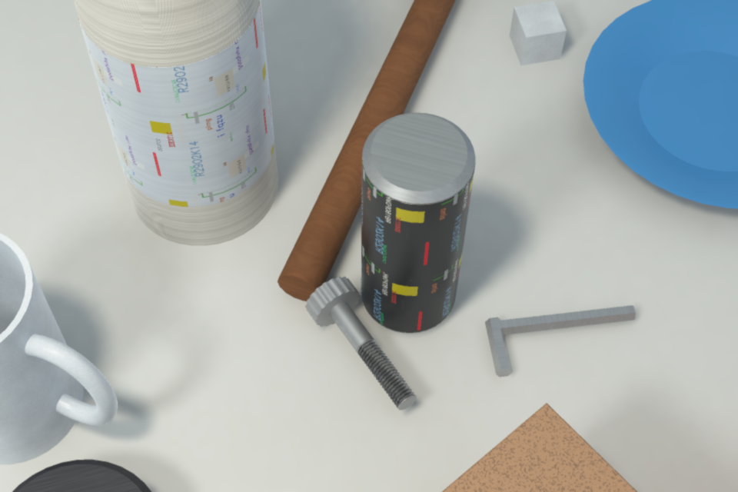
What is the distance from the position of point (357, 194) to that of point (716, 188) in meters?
0.21

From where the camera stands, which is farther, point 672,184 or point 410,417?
point 672,184

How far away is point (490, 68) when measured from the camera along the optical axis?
29.01 inches

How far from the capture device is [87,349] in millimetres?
627

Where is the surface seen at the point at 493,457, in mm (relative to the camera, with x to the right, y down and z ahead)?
(54, 91, 494)

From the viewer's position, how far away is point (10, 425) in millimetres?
556

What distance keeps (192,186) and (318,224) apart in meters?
0.07

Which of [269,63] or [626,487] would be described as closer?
[626,487]

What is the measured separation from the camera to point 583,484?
488mm

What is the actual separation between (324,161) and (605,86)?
18.1 centimetres

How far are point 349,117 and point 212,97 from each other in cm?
16.9

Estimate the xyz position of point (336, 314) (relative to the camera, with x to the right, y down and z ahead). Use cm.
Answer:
(-1.8, 3.7, 61.9)

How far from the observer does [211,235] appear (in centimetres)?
65.5

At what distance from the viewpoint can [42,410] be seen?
0.56 m

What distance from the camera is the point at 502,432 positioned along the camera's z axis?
1.978ft

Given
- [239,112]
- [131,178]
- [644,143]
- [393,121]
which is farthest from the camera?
[644,143]

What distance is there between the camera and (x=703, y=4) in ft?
2.45
